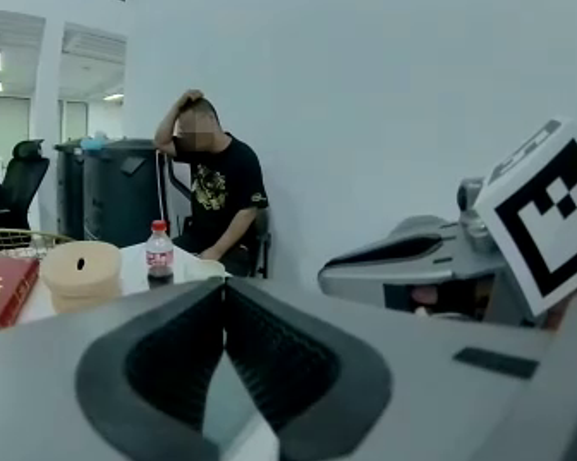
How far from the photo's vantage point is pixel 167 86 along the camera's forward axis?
178.3 centimetres

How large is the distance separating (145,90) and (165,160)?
1258 millimetres

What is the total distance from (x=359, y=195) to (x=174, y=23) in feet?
6.742

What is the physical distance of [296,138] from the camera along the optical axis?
137.5 cm

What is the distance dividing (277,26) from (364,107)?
2.392 ft

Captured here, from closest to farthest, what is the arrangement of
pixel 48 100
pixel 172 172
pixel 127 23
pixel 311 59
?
pixel 311 59 → pixel 172 172 → pixel 48 100 → pixel 127 23

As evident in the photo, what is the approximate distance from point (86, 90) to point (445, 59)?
6494 millimetres

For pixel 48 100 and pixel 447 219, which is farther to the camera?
pixel 48 100

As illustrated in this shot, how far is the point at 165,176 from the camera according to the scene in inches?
55.11

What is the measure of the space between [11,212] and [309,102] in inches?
74.98

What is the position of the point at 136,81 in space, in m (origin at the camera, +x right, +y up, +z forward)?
(-1.526, 1.470, 2.006)

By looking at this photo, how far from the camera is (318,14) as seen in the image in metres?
1.096

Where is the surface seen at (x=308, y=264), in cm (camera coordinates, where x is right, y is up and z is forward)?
(11.1, -18.9, 153.5)

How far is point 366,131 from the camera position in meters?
1.197

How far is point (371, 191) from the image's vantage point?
1270 mm

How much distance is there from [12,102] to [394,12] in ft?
25.166

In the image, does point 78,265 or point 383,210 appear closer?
point 78,265

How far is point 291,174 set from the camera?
144.5 centimetres

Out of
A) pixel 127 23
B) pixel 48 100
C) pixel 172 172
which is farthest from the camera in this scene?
pixel 127 23

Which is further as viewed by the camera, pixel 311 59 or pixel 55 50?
pixel 55 50

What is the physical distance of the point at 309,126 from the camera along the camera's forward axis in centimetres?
131.8

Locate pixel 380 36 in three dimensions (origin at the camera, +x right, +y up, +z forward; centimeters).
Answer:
(49.9, 87.1, 102.0)

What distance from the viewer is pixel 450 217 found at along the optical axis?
1.145m
